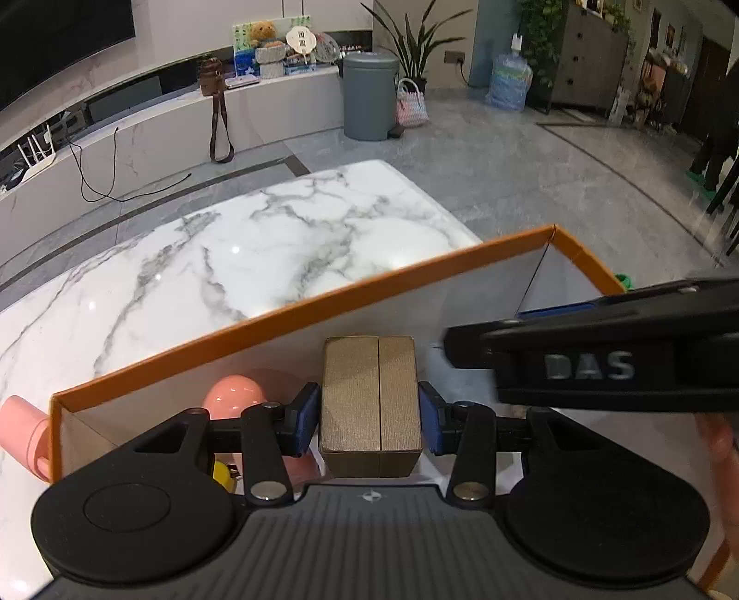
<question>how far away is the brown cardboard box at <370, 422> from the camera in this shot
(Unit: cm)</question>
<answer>13.0 centimeters.</answer>
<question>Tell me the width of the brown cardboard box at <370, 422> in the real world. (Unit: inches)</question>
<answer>My estimate is 1.5 inches.</answer>
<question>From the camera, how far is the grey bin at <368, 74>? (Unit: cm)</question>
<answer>Around 118.8 centimeters.</answer>
